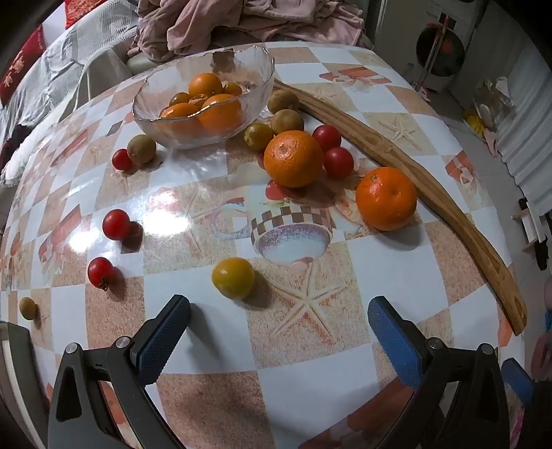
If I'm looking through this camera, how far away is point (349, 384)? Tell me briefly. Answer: Its depth is about 9.4 cm.
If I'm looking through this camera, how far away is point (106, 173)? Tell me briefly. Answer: Its depth is about 15.4 cm.
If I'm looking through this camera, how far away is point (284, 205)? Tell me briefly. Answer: Its depth is about 13.6 cm.
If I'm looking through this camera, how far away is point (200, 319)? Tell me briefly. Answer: Its depth is about 10.9 cm.
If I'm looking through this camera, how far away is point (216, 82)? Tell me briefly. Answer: Its depth is about 15.4 cm.
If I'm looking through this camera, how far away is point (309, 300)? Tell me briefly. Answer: Its depth is about 11.4 cm.
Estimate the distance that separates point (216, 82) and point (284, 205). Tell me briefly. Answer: I'd say 13.9 cm.
